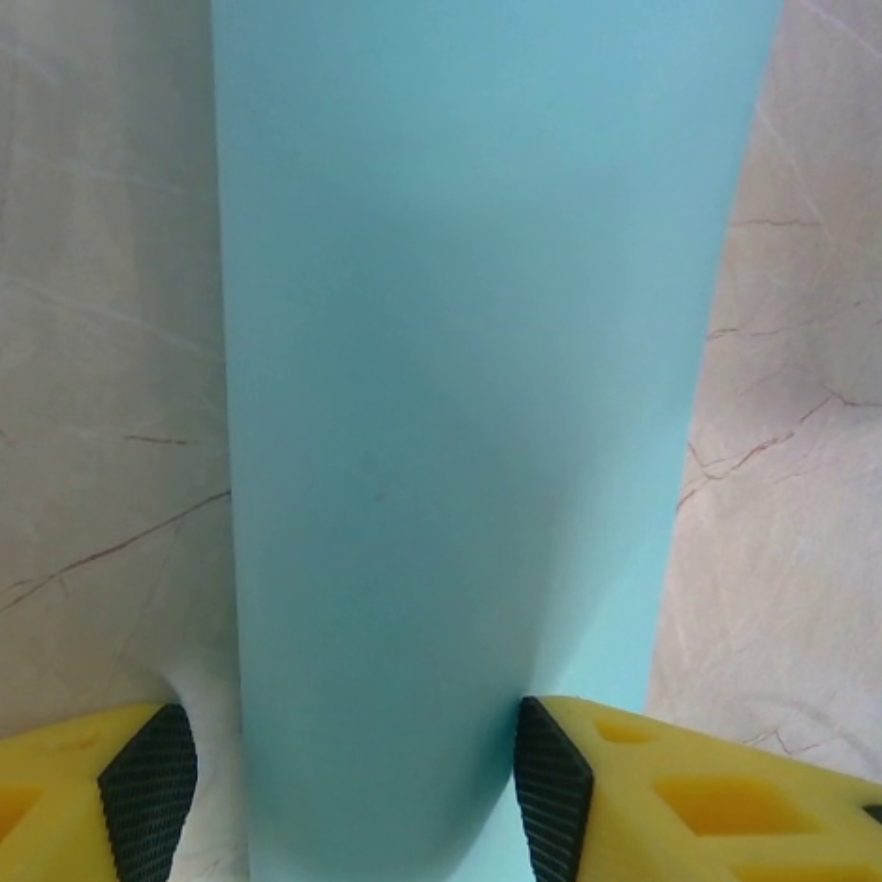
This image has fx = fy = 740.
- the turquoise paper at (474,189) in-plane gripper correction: 0.01 metres to the right, then 0.06 metres up.
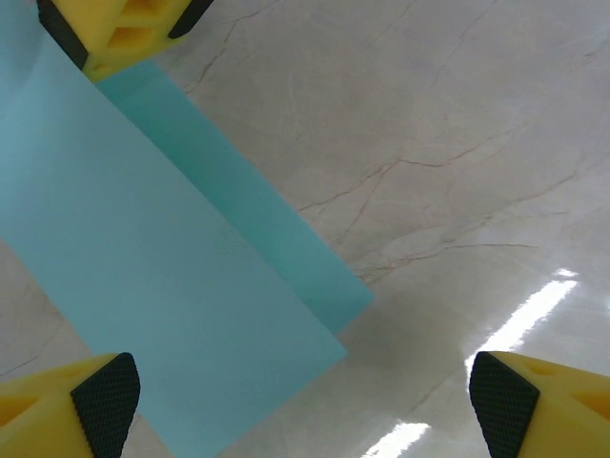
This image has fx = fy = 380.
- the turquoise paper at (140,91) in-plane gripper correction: 0.07 metres to the left, then 0.06 metres up.
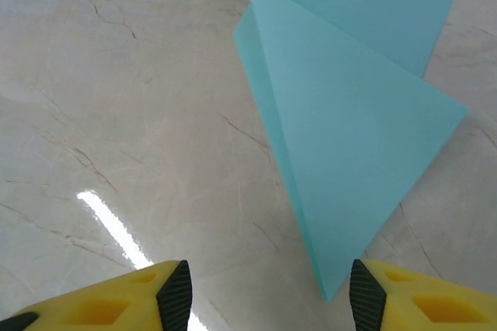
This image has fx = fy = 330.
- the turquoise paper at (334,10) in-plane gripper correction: 0.03 metres to the right, then 0.06 metres up.
